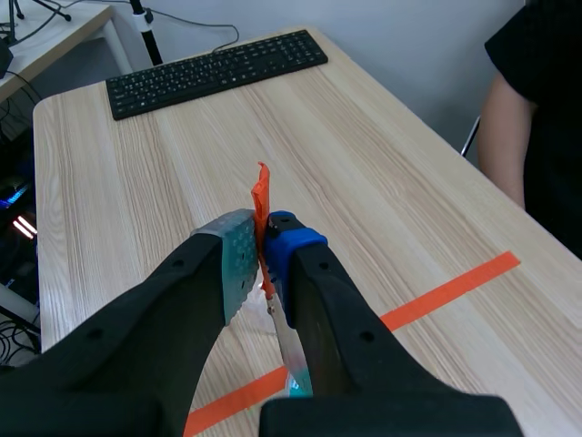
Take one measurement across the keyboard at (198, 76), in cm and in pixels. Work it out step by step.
Actual span ≈ 42.3 cm
Endpoints: (109, 100), (317, 45)
Apparent span = √((317 − 109)² + (100 − 45)²) = 215 px
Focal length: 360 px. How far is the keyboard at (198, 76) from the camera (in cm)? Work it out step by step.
Distance from the camera = focal length × actual span / apparent span = 360 × 42.3 / 215 = 70.8 cm
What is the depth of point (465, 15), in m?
0.714
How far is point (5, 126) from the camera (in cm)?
112.3
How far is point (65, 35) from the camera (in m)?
0.840
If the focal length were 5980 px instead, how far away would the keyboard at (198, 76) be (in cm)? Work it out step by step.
Distance from the camera = focal length × actual span / apparent span = 5980 × 42.3 / 215 = 1176.5 cm
